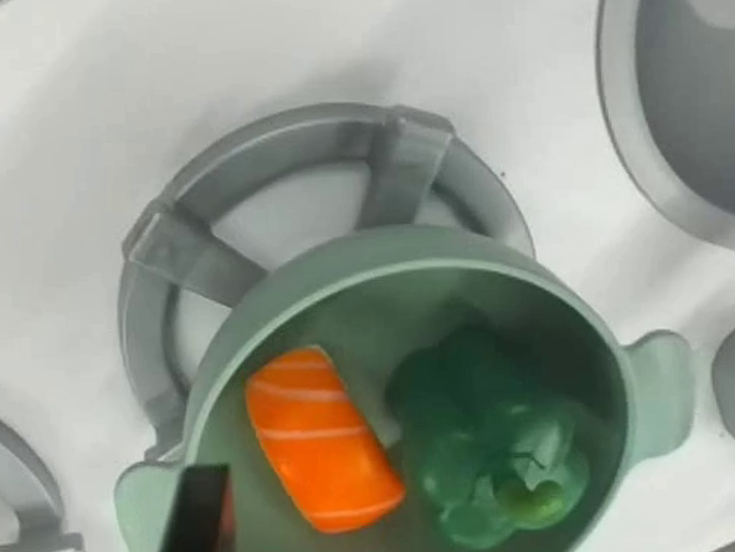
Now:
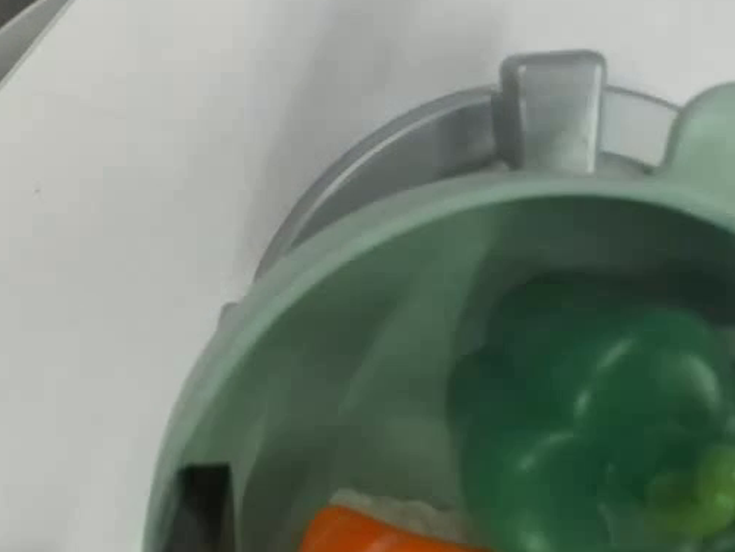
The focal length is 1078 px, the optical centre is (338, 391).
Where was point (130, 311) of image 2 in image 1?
[76, 172]
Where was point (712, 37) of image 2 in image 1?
[528, 127]
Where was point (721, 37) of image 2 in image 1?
[533, 129]
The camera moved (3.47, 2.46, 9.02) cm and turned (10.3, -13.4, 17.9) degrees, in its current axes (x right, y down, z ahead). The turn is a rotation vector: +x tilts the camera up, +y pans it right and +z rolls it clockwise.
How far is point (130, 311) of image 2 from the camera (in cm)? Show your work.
Match in image 1: (76, 172)
Lens distortion: small
With the camera's turn undone = (76, 172) rotated by (-10.3, 13.4, -17.9) degrees = (309, 419)
Parallax in x = 309 - 130 = 179 px
Pixels from centre = 309 - 338 = -29 px
Depth = (focal length × move right - pixels from centre × move ahead) / parallax = (1078 × 3.47 - (-29) × 9.02) / 179 = (3740.66 - (-261.58)) / 179 = 4002.24 / 179 = 22.4 cm
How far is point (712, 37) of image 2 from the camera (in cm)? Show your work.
Match in image 1: (528, 127)
Lens distortion: small
With the camera's turn undone = (528, 127) rotated by (-10.3, 13.4, -17.9) degrees = (724, 227)
Parallax in y = 227 - 37 = 190 px
Pixels from centre = 227 - 391 = -164 px
Depth = (focal length × move down - pixels from centre × move ahead) / parallax = (1078 × 2.46 - (-164) × 9.02) / 190 = (2651.88 - (-1479.28)) / 190 = 4131.16 / 190 = 21.7 cm
